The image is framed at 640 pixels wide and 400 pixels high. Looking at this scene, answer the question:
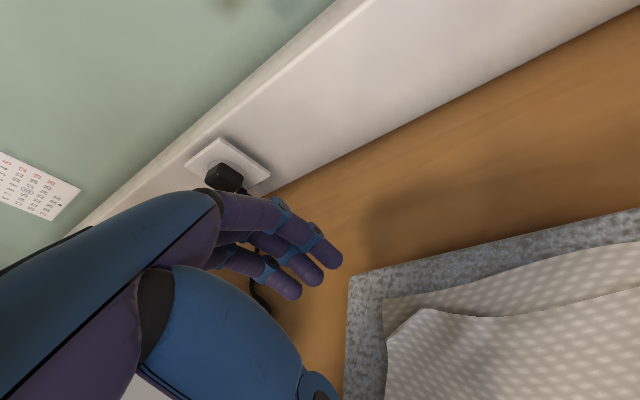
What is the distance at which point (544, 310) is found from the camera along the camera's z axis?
189mm

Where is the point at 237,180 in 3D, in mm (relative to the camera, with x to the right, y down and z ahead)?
(-107, -25, 434)

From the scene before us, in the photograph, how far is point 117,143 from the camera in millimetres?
544

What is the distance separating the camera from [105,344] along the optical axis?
64 mm

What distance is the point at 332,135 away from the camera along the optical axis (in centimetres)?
39.9

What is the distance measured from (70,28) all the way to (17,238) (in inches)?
31.66

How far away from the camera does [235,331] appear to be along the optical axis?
82 mm

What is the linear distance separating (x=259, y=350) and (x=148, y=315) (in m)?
0.028

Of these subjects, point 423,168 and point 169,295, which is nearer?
point 169,295

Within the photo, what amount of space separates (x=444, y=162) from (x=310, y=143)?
16.7cm

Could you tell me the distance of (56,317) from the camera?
2.36 inches

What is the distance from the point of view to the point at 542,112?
26.9cm

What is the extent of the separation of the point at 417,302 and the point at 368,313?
4.5 centimetres

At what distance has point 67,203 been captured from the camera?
0.715 m

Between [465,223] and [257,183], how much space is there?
0.932 feet

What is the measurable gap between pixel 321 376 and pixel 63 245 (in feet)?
0.261

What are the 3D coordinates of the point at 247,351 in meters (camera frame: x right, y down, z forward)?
(-0.018, 0.037, 0.082)

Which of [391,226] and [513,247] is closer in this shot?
[513,247]

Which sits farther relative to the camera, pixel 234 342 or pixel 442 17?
pixel 442 17

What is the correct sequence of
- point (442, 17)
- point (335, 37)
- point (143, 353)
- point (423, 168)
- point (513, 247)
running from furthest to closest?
1. point (423, 168)
2. point (335, 37)
3. point (442, 17)
4. point (513, 247)
5. point (143, 353)

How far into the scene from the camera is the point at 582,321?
6.91 inches

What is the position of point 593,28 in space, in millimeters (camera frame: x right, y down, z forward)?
(225, -141, 276)

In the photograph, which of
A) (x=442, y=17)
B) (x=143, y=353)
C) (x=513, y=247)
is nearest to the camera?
(x=143, y=353)
